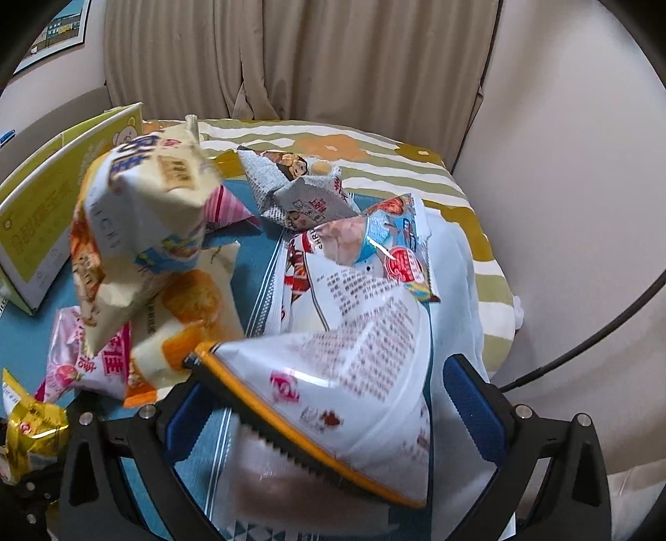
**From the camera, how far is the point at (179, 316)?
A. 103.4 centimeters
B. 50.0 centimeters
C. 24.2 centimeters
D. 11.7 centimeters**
D

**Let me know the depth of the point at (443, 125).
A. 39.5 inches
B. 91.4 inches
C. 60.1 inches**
A

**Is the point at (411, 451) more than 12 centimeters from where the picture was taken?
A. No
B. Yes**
A

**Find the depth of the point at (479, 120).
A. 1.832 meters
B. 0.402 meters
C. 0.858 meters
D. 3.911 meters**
C

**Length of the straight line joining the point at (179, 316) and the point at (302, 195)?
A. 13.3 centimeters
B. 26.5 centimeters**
A

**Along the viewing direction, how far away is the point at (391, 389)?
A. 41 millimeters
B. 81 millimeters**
B

